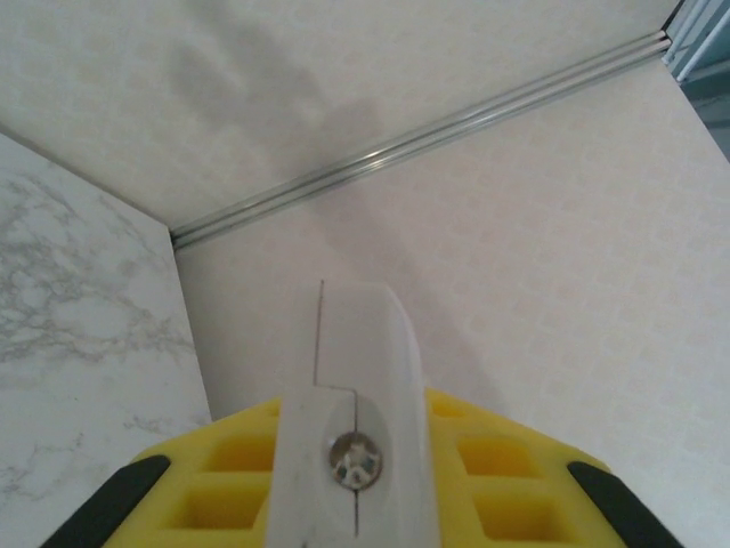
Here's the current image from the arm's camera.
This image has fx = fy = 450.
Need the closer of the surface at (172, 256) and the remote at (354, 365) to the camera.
the remote at (354, 365)
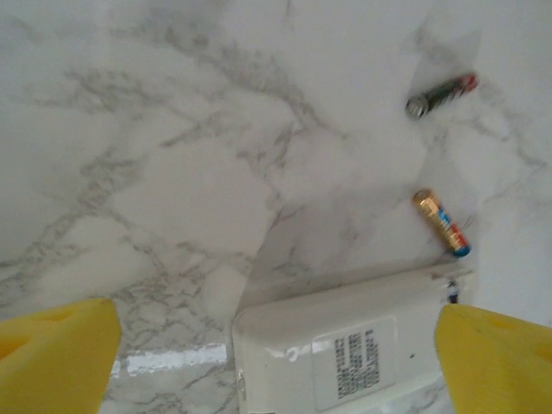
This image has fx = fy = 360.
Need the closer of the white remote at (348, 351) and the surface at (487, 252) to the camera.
the white remote at (348, 351)
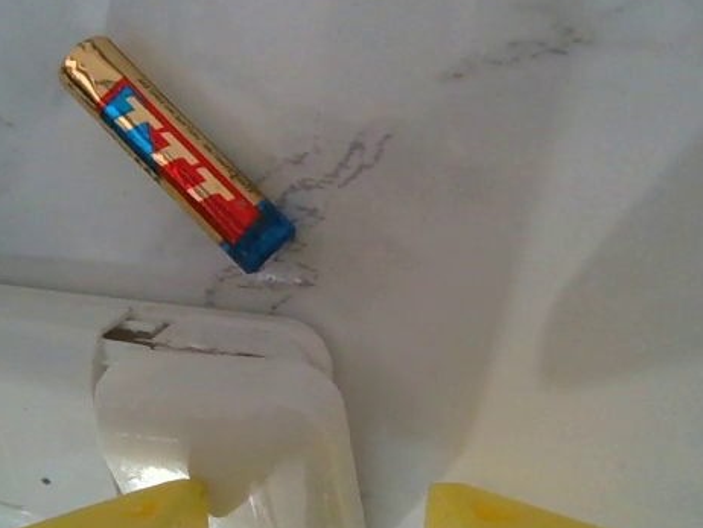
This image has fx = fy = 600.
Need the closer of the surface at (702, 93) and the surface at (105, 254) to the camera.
the surface at (702, 93)
